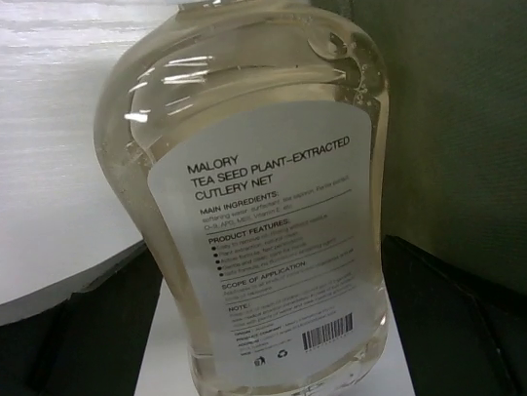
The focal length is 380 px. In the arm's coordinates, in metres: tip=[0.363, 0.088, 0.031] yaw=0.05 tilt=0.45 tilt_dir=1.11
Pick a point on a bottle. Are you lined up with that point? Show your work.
Bottle: pixel (240, 125)
Going straight down, the gripper lands at: (271, 243)
Error right in the picture ≈ -0.013 m
Error up in the picture ≈ 0.056 m
Picture right, in the arm's axes = (cos(yaw), sin(yaw)) = (cos(0.05), sin(0.05)) = (0.999, 0.050)
Picture up, in the arm's axes = (-sin(yaw), cos(yaw)) = (-0.050, 0.999)
Move = error right × picture right + error up × picture up = -0.013 × (0.999, 0.050) + 0.056 × (-0.050, 0.999) = (-0.016, 0.055) m
Goal = tip + move = (0.363, 0.088) + (-0.016, 0.055) = (0.347, 0.143) m
Distance to move = √((-0.016)² + 0.055²) = 0.057 m
Lined up (within 0.02 m)? 0.057 ≥ 0.02, so no
